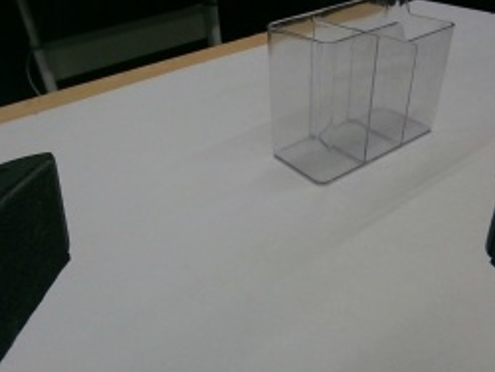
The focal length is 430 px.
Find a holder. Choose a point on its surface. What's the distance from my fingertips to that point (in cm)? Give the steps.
Where the fingertips would meet: at (264, 169), depth ≈ 10.8 cm
Holder: at (357, 54), depth ≈ 26.3 cm
Forward = object depth - fingertip depth = 26.3 - 10.8 = 15.5 cm
Right of the fingertips ≈ 6.4 cm
Down from the fingertips ≈ -7.8 cm
Straight-line distance = √(forward² + right² + down²) = √(15.5² + 6.4² + (-7.8)²) = 18.5 cm
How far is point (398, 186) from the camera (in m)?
0.300
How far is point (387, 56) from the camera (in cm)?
27.9
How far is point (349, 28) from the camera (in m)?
0.330
